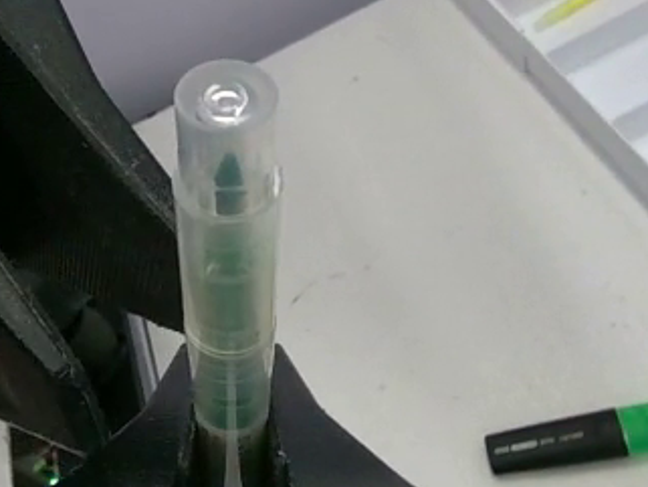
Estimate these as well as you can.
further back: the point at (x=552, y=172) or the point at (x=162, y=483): the point at (x=552, y=172)
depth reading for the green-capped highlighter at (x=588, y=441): 445 mm
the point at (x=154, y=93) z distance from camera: 781 mm
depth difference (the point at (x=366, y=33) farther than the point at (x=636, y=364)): 235 mm
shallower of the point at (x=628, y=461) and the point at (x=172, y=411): the point at (x=172, y=411)
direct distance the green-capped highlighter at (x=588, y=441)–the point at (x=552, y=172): 200 mm
